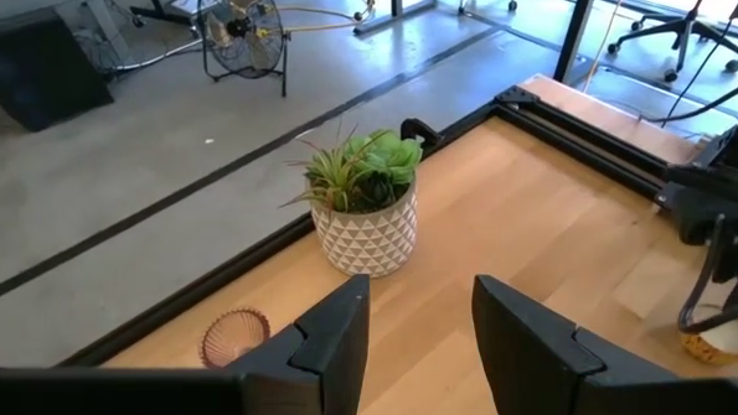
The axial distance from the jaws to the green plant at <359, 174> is 32.5 cm.
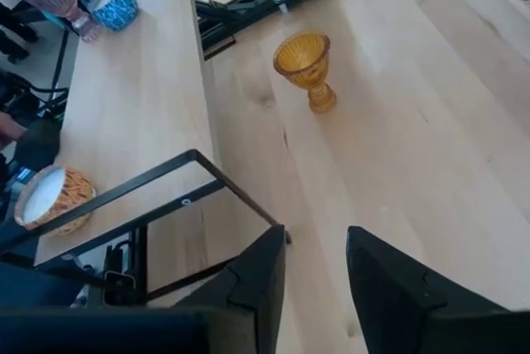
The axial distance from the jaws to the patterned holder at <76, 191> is 17.1 cm.
